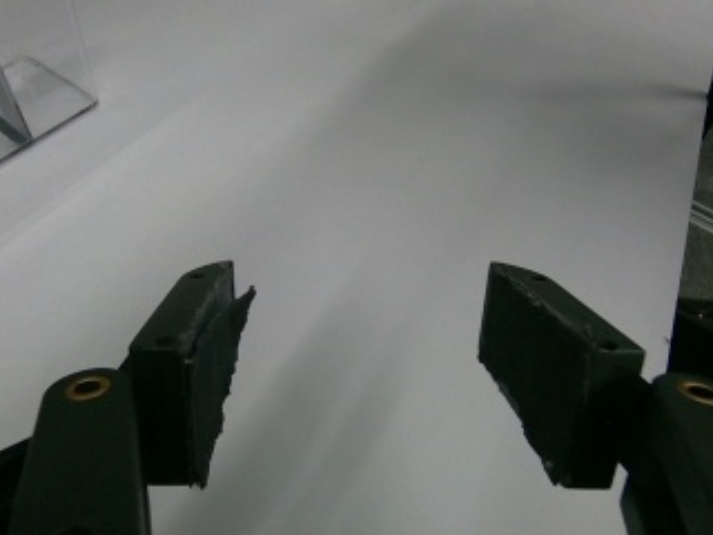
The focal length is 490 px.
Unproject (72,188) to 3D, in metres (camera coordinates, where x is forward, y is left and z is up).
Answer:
(0.210, 0.130, 0.036)

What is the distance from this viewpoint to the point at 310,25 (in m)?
0.319

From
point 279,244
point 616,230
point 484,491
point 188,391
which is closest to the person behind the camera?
point 188,391

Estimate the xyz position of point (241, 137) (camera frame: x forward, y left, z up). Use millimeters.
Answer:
(250, 61, 68)

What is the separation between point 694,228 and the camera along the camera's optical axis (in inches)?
48.58

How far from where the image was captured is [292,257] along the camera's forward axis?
21.5cm

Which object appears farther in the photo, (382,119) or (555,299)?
(382,119)

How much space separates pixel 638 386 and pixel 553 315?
0.016 meters

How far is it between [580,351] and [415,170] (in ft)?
0.648

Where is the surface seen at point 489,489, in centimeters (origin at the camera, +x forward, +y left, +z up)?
(17.8, -4.8, -8.0)

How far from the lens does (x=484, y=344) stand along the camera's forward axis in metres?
0.108

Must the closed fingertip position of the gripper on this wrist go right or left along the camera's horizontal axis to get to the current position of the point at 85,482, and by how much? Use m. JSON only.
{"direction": "left", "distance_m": 0.030}

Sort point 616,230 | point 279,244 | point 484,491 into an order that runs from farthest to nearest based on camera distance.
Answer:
point 616,230
point 279,244
point 484,491

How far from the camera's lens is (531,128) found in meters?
0.304

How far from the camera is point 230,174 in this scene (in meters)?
0.234

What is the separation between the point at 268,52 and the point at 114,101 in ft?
0.324

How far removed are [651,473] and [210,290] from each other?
0.072 m

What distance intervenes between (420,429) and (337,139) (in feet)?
0.512

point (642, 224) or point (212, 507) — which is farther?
point (642, 224)

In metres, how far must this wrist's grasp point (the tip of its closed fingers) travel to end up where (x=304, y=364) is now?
0.084

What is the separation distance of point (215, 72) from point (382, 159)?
0.363 ft

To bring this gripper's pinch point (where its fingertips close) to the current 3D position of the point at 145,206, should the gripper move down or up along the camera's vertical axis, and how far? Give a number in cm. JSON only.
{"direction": "up", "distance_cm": 3.5}

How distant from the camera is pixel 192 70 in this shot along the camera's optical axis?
27.1cm

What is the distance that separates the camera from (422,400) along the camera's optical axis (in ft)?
0.628

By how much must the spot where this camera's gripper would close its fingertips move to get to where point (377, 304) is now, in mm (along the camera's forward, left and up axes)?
(97, -8, -8)

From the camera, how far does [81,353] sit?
17.2cm

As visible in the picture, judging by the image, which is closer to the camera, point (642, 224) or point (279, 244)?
point (279, 244)
